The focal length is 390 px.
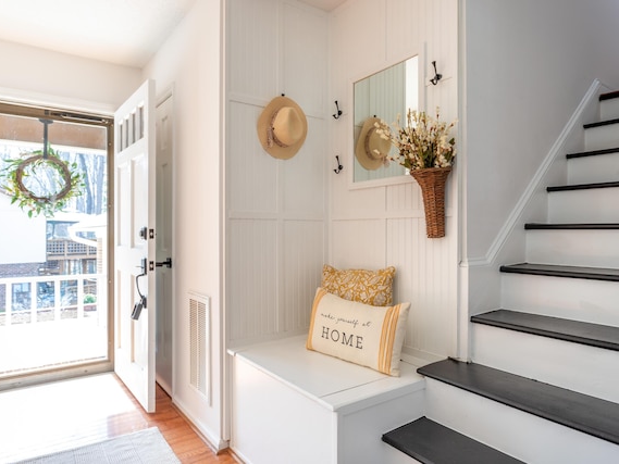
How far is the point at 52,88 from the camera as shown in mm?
3026

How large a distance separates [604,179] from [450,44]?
1.18 meters

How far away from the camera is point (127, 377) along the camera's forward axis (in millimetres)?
2914

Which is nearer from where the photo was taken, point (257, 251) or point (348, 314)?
point (348, 314)

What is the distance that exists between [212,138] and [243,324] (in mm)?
1045

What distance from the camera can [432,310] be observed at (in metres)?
1.87

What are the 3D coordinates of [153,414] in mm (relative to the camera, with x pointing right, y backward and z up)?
(-1014, -2556, -1191)

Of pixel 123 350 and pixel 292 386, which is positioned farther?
pixel 123 350

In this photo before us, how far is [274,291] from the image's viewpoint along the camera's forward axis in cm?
226

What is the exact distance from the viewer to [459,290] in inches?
69.4

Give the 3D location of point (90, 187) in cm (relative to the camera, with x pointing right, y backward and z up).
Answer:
(-187, -335, 38)

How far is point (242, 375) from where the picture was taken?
79.1 inches

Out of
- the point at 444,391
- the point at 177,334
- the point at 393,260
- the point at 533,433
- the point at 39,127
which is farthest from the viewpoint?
the point at 39,127

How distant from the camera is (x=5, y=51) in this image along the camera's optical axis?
2.86 meters

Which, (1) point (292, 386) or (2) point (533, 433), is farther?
(1) point (292, 386)

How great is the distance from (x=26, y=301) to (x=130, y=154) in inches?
64.3

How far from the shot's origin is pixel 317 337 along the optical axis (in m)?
1.99

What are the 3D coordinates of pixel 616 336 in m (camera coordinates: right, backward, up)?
(1.11, -1.44, -0.38)

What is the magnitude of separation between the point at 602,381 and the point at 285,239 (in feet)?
5.13

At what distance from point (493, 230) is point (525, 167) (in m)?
0.44

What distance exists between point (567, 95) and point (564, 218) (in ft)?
2.47

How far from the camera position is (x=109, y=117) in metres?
3.36

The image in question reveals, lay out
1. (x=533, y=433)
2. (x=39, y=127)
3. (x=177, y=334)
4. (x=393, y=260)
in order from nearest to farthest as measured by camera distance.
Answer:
(x=533, y=433) → (x=393, y=260) → (x=177, y=334) → (x=39, y=127)
